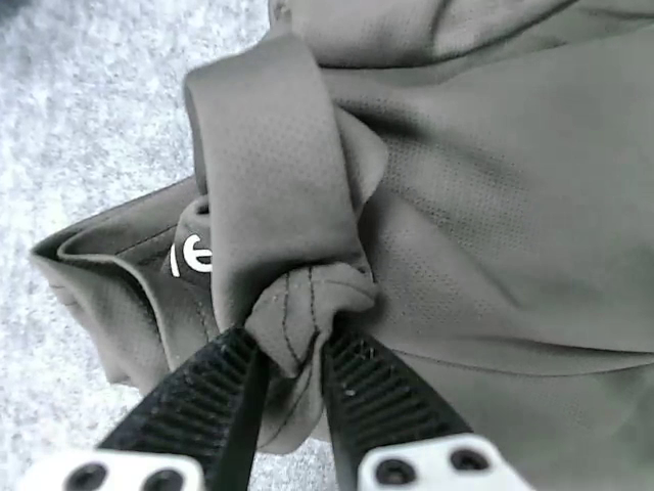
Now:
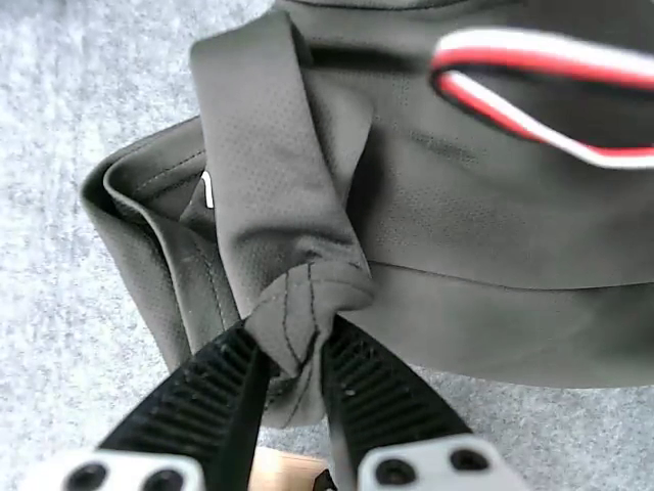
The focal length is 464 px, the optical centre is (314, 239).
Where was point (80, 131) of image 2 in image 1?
[40, 201]
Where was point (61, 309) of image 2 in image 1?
[9, 405]
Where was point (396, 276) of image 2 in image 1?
hidden
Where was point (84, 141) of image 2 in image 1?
[44, 212]
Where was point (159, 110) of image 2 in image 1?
[132, 178]
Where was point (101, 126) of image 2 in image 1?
[65, 195]
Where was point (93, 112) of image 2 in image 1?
[56, 179]
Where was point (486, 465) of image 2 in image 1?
on the gripper
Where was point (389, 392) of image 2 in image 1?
on the gripper
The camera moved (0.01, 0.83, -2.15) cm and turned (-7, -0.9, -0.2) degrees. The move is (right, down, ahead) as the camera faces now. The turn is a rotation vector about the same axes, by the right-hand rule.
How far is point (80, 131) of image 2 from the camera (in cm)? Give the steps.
Same point in image 1: (40, 201)
Lens distortion: small
Without the rotation = (40, 201) rotated by (7, 0.9, 0.2) degrees = (45, 143)
Disparity in x = 45 − 80 = -35 px
Pixels from centre = 45 − 314 = -269 px
Depth = (focal length × move right − pixels from centre × move ahead) / disparity = (464 × 0.01 − (-269) × (-2.15)) / (-35) = (4.64 − 578.35) / (-35) = -573.71 / (-35) = 16.4 cm
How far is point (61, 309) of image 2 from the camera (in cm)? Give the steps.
Same point in image 1: (9, 405)
Lens distortion: small
Without the rotation = (9, 405) rotated by (7, 0.9, 0.2) degrees = (29, 341)
Disparity in x = 29 − 61 = -32 px
Pixels from centre = 29 − 314 = -285 px
Depth = (focal length × move right − pixels from centre × move ahead) / disparity = (464 × 0.01 − (-285) × (-2.15)) / (-32) = (4.64 − 612.75) / (-32) = -608.11 / (-32) = 19.0 cm
